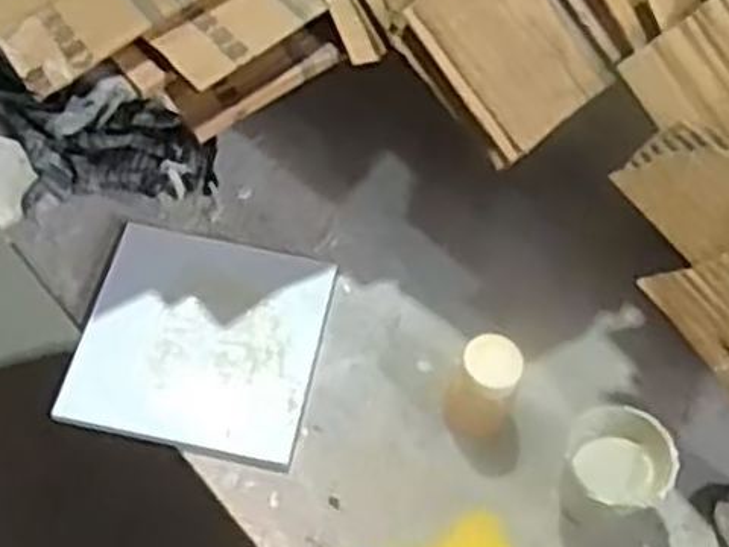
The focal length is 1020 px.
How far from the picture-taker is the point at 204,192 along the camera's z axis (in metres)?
0.734

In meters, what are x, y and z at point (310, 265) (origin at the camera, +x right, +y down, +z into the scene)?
(-0.038, -0.006, 0.715)

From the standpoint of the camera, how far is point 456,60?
22.52 inches

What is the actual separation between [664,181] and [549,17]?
0.370 ft

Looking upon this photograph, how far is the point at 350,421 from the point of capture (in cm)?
65.6

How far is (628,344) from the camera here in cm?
69.5

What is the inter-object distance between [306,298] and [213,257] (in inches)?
2.77

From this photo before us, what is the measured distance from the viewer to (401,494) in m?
0.638

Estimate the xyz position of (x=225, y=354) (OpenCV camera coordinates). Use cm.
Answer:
(-9.1, 5.3, 66.6)

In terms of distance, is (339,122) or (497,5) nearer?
(497,5)

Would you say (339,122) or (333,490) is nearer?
(333,490)

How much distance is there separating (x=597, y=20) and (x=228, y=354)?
1.018 feet

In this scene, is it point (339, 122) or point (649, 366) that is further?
point (339, 122)

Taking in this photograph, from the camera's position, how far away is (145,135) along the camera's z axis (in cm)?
70.9

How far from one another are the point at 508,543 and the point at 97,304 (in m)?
0.308

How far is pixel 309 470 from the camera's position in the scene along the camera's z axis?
2.096ft

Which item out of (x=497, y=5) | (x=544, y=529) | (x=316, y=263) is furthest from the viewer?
(x=316, y=263)

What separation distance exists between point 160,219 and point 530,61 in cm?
29.9

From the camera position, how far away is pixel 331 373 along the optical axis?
2.205 feet

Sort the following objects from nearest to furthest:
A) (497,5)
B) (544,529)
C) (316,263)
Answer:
(497,5)
(544,529)
(316,263)

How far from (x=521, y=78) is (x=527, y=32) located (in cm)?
2.6

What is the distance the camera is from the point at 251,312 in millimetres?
686

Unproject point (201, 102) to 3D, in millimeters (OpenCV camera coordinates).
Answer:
(-96, -100, 594)
